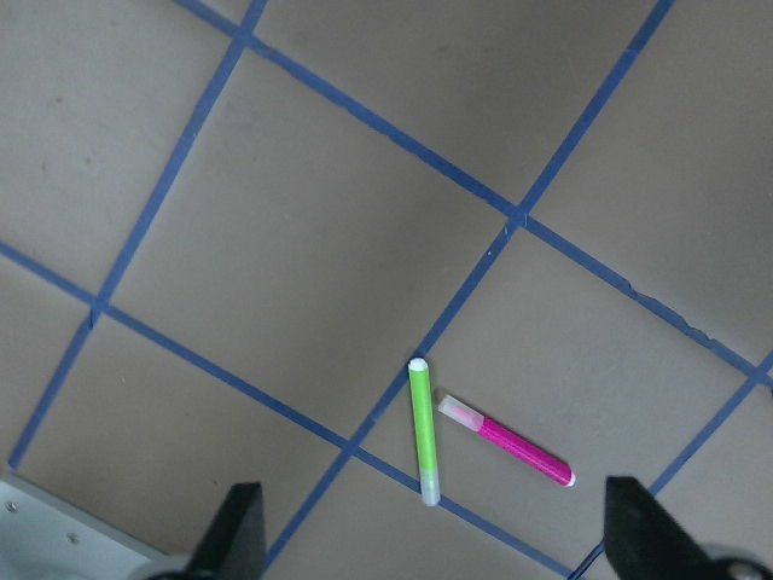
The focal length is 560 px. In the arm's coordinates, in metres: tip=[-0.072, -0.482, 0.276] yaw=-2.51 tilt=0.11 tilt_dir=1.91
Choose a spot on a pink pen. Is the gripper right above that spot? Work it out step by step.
Pink pen: at (487, 428)
Going straight down, the gripper lands at: (415, 285)
Offset right in the image ≈ 0.057 m
Offset up in the image ≈ -0.121 m
Image right, in the arm's axes = (cos(yaw), sin(yaw)) = (cos(-2.51), sin(-2.51)) = (-0.807, -0.590)
Image up, in the arm's axes = (-sin(yaw), cos(yaw)) = (0.590, -0.807)
Move = offset right × image right + offset up × image up = 0.057 × (-0.807, -0.590) + (-0.121) × (0.590, -0.807) = (-0.117, 0.064) m
Target = tip + move = (-0.072, -0.482) + (-0.117, 0.064) = (-0.189, -0.418) m
Distance to move = √((-0.117)² + 0.064²) = 0.133 m
Lined up (within 0.02 m)? 0.133 ≥ 0.02, so no
